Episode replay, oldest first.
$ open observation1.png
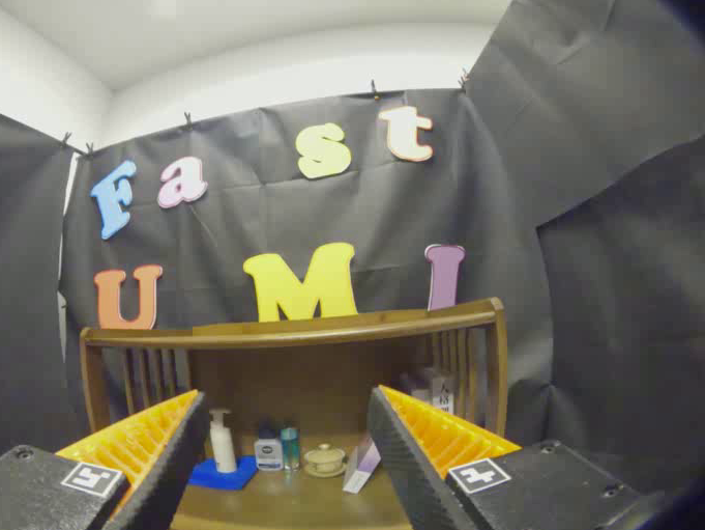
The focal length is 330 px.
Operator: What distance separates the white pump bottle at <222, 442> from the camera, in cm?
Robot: ~54.2 centimetres.
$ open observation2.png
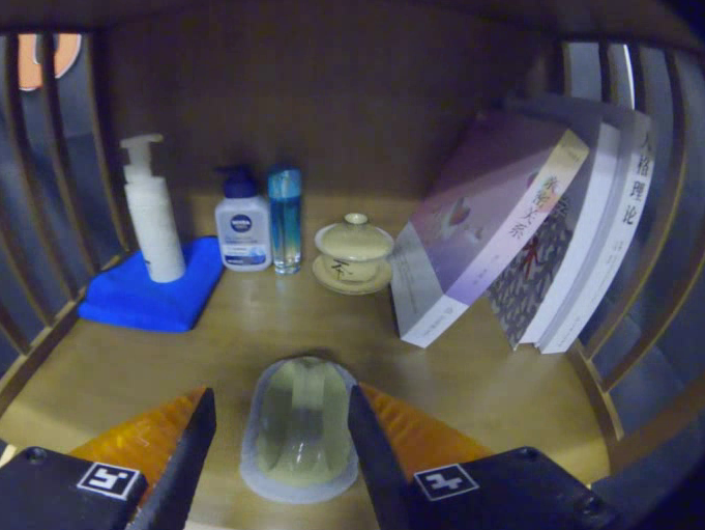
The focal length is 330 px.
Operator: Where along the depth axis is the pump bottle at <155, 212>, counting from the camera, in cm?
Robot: ~28.3 centimetres.
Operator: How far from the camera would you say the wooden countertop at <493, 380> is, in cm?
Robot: ~25.4 centimetres.
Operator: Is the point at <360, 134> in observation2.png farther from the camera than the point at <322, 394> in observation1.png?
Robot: No.
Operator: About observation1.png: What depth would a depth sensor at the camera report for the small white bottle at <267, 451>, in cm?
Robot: ~56.6 centimetres.
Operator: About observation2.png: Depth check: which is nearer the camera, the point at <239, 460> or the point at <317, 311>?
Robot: The point at <239, 460>.
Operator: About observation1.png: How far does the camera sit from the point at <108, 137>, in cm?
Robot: ~184.3 centimetres.
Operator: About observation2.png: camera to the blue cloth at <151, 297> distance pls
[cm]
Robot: ~27.9 centimetres.
